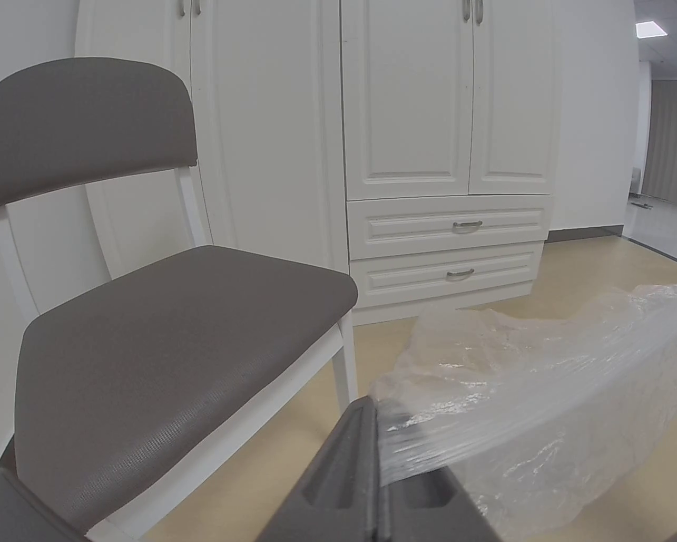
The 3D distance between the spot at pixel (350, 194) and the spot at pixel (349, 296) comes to five hundred eight millimetres.
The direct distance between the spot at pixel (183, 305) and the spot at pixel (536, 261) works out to one thousand one hundred seventy-five millimetres.
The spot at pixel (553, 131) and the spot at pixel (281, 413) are one thousand two hundred fifty-eight millimetres apart.
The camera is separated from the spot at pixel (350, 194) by seven hundred sixty-four millimetres.
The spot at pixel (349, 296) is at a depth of three hundred twenty millimetres.
